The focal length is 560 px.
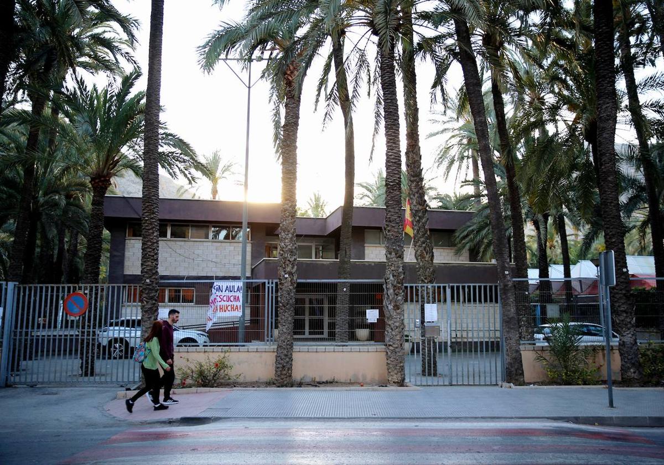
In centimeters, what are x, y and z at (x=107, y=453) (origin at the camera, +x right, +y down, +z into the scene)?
(-292, 286, 723)

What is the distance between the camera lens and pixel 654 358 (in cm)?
1333

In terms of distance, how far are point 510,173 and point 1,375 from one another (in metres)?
15.4

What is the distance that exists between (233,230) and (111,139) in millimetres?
13481

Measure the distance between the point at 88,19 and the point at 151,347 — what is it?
12.1 meters

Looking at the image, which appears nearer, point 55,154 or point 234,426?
point 234,426

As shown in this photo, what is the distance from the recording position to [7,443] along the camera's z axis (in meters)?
7.98

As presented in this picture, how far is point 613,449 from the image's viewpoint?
738 cm

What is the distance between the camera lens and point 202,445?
7484mm

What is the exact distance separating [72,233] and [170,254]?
12.1 metres

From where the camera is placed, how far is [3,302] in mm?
13648

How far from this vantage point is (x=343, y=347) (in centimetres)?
1336

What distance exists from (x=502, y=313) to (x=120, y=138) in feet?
40.2

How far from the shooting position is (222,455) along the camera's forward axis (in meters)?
6.96

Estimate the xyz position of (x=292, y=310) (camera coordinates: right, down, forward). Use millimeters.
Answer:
(-917, 1828, 13086)

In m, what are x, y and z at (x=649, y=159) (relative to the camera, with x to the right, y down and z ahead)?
(10.97, -2.51, 19.20)

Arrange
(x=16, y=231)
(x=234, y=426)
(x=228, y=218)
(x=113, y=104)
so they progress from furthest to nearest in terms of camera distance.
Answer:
(x=228, y=218), (x=16, y=231), (x=113, y=104), (x=234, y=426)

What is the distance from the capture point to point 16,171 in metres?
28.7

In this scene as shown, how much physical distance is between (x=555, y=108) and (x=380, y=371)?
1054 cm

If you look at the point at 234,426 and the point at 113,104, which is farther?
the point at 113,104

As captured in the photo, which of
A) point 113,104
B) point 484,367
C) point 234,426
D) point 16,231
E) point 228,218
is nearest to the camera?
point 234,426

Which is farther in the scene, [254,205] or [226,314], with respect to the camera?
[254,205]

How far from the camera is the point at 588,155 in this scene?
19594 millimetres
